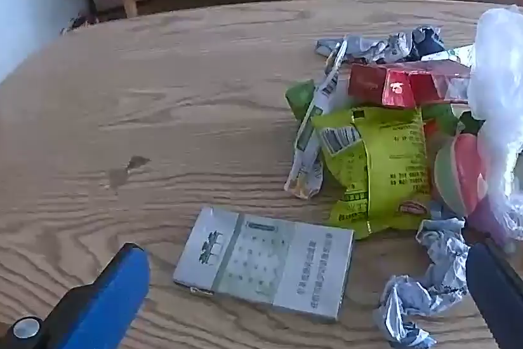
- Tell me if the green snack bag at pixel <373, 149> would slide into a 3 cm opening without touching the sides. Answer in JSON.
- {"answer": false}
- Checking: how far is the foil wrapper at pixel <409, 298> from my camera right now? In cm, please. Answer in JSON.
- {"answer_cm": 19.1}
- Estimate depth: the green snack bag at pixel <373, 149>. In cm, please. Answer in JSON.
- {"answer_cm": 22.8}
